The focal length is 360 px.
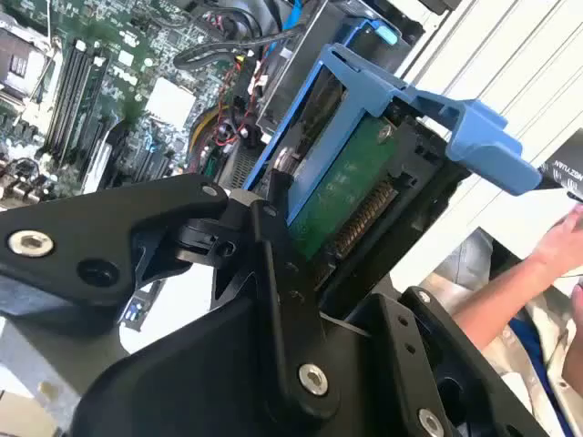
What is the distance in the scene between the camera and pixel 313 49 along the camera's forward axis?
0.884 feet

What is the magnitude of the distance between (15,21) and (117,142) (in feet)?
0.49

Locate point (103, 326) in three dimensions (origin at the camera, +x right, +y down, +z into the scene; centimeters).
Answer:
(-3.5, 2.1, 6.8)

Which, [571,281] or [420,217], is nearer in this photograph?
[420,217]

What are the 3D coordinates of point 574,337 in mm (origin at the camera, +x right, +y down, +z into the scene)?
(650, 276, 817)

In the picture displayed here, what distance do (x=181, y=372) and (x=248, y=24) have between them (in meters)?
0.38

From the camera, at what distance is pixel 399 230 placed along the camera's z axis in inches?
4.25

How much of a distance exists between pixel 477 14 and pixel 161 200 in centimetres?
43.2

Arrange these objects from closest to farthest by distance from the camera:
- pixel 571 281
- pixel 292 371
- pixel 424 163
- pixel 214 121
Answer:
1. pixel 292 371
2. pixel 424 163
3. pixel 214 121
4. pixel 571 281

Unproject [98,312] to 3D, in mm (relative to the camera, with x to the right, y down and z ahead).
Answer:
(-35, 17, 65)

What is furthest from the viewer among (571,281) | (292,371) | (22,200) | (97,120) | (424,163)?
(571,281)

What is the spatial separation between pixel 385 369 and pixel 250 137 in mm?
327

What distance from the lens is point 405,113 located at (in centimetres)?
11.2

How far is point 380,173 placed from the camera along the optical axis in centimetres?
10.8

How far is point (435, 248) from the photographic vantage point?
547 millimetres

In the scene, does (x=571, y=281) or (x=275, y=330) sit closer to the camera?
(x=275, y=330)

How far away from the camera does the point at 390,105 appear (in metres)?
0.12

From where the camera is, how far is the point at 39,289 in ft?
0.20

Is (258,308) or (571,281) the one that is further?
(571,281)

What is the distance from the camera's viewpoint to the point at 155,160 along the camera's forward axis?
0.44 metres

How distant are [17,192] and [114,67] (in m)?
0.21

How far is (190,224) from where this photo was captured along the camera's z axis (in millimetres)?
103
